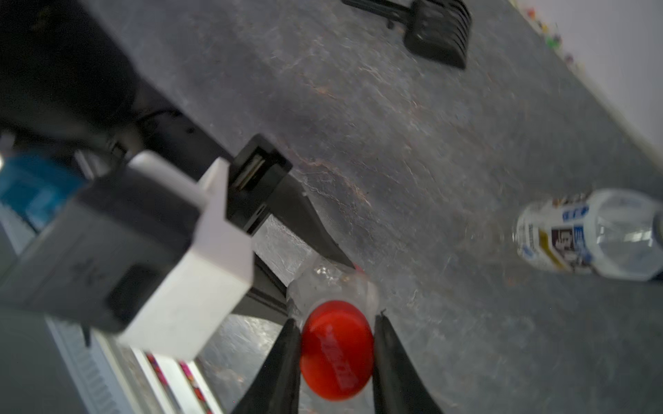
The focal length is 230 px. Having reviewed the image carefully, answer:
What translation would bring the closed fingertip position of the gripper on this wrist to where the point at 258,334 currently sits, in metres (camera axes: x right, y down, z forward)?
(-0.100, 0.115, 0.214)

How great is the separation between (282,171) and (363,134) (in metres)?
0.247

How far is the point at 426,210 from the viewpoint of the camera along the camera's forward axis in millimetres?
340

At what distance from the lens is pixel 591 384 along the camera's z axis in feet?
1.013

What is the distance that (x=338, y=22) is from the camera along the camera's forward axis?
1.272 feet

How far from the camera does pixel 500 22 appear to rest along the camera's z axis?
0.395 metres

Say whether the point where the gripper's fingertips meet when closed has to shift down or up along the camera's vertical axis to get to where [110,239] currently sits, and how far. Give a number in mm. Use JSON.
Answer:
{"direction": "up", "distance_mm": 43}

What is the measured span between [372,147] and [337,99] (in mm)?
91

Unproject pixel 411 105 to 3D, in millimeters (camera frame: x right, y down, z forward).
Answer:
(124, -141, 367)

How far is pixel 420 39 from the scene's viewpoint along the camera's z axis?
35.1 cm

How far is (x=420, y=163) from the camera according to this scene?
35.2cm

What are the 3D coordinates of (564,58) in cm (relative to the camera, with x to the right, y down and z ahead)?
(38.7, -22.3, 38.8)

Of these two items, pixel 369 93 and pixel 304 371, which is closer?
pixel 304 371

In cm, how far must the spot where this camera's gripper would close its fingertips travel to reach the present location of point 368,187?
26.4

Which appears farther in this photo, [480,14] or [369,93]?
[480,14]

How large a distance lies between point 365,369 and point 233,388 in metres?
0.304

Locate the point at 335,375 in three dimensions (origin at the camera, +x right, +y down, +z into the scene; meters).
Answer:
(0.001, 0.061, 0.087)

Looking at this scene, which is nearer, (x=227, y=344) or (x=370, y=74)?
(x=227, y=344)

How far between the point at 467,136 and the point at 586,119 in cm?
20.0

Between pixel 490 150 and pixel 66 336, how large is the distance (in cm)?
64.4

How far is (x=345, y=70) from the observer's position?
14.71 inches

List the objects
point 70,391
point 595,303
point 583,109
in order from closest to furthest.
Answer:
1. point 70,391
2. point 595,303
3. point 583,109

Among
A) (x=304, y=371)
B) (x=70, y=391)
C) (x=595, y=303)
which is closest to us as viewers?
(x=304, y=371)

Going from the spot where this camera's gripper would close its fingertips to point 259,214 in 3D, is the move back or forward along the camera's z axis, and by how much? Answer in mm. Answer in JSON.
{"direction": "forward", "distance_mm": 45}

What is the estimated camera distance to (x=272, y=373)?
6.9 centimetres

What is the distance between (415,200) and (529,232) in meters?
0.140

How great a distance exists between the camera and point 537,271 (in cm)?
33.1
